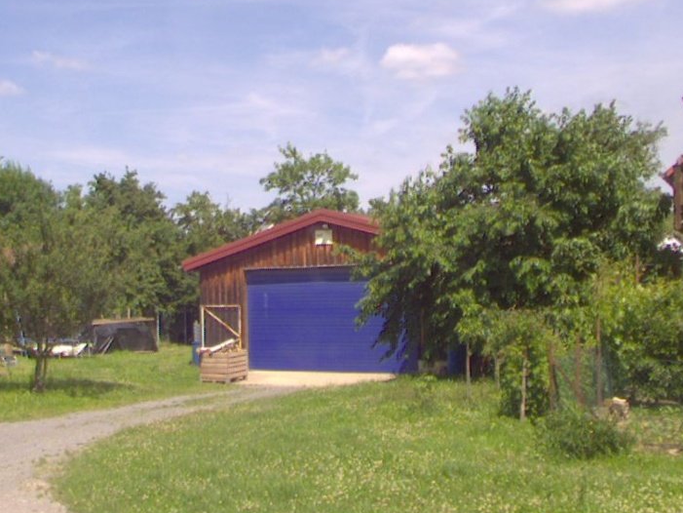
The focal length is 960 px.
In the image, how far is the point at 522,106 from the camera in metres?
25.0

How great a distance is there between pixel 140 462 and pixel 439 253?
44.2 ft

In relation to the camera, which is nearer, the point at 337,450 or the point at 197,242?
the point at 337,450

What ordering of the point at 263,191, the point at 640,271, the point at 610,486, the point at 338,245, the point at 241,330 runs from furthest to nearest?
the point at 263,191, the point at 241,330, the point at 338,245, the point at 640,271, the point at 610,486

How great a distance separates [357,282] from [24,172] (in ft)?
121

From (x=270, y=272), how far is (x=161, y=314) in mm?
19388

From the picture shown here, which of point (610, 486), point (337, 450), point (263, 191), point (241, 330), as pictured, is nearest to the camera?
point (610, 486)

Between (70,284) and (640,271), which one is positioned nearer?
(640,271)

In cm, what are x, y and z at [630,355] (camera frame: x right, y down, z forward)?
(499, 168, 1729)

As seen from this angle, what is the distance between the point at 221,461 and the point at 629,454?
15.7 ft

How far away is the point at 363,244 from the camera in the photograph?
29923mm

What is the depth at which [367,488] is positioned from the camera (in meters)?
9.47

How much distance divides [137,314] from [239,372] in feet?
64.3

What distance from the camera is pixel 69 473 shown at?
1098cm

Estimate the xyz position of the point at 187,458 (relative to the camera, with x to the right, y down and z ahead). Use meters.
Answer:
(-1.80, 2.26, 10.90)

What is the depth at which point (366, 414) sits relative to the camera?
1576 cm

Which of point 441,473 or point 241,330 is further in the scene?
point 241,330

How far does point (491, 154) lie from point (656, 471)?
1453cm

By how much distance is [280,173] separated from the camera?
6358 cm

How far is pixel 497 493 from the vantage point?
372 inches

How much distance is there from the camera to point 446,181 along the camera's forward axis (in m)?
24.2

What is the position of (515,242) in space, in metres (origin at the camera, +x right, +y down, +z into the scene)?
(4.02, -0.29, 23.15)

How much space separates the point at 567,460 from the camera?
37.9ft
